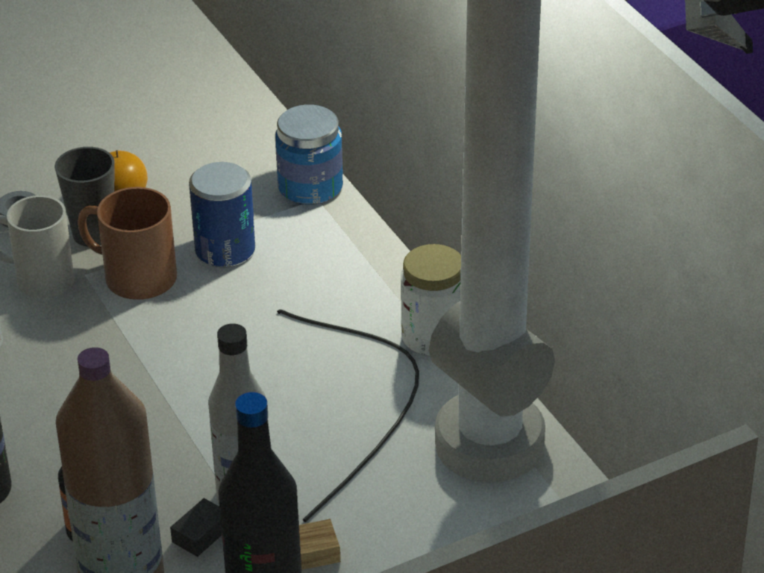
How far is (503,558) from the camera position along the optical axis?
2.052 meters

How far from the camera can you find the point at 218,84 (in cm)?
302.4

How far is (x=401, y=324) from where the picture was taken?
2.600 m

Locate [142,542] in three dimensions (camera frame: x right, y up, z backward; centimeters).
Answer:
(-23.9, -25.6, -225.4)

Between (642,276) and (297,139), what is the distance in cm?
45.1

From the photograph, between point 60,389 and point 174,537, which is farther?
point 60,389

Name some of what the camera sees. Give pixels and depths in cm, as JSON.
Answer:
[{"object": "block", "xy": [318, 544], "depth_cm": 234.0}]

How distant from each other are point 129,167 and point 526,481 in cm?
68.4

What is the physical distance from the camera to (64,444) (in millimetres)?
2170

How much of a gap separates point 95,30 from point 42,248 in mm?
579

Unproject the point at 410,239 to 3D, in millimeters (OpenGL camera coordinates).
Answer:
(43, 70, -3376)

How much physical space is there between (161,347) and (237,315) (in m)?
0.102

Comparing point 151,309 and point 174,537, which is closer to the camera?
point 174,537

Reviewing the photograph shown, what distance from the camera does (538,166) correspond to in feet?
9.526

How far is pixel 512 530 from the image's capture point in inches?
80.54

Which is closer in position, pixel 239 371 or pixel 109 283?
pixel 239 371

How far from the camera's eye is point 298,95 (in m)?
3.612

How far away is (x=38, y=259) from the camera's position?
2.650m
